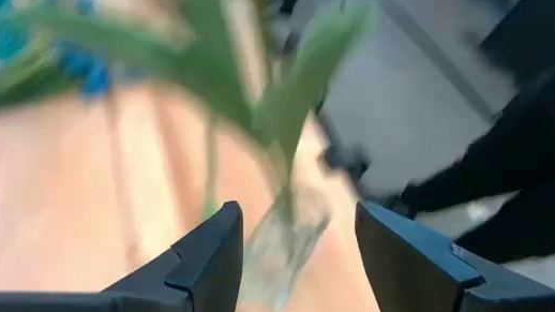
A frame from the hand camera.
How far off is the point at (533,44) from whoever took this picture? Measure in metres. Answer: 2.48 metres.
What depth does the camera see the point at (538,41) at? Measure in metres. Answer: 2.44 metres.
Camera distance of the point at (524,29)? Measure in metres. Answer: 2.53 metres.
